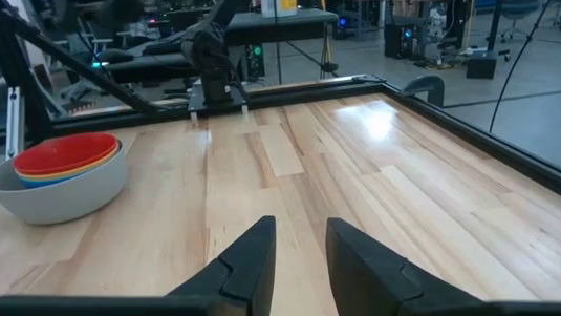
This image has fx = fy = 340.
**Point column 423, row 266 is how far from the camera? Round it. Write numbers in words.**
thirty-one centimetres

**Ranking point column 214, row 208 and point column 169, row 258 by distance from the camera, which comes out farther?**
point column 214, row 208

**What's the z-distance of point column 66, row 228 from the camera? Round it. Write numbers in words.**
thirty-nine centimetres

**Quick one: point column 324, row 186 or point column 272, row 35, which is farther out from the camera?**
point column 272, row 35

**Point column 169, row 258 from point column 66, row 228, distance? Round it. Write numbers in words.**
fifteen centimetres

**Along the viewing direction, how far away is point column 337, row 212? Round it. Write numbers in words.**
thirty-nine centimetres

